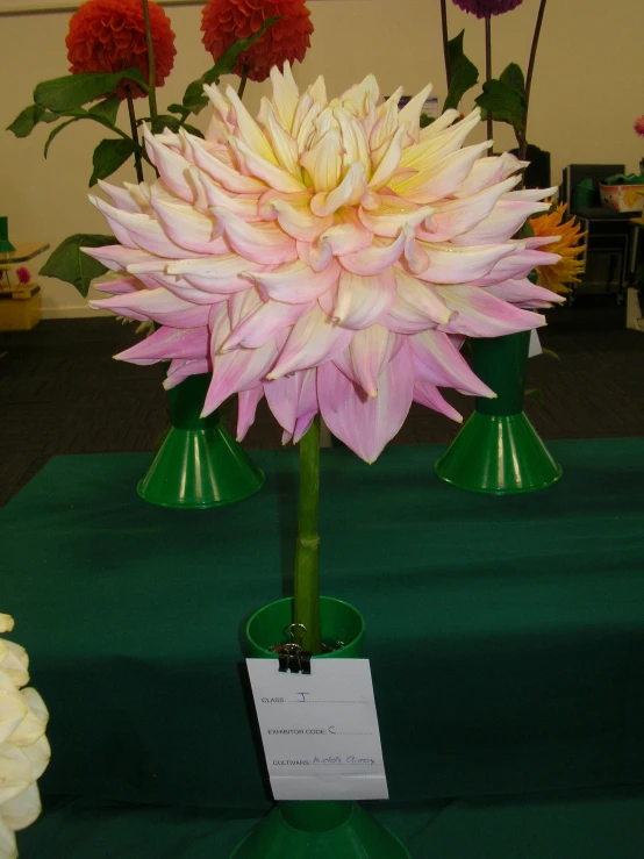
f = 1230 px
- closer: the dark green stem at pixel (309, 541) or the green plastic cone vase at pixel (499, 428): dark green stem
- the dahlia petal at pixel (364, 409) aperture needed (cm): 5.9
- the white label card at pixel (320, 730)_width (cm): 8.7
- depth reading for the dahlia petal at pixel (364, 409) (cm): 77.6
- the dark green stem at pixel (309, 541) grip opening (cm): 1.6
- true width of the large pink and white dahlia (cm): 28.1
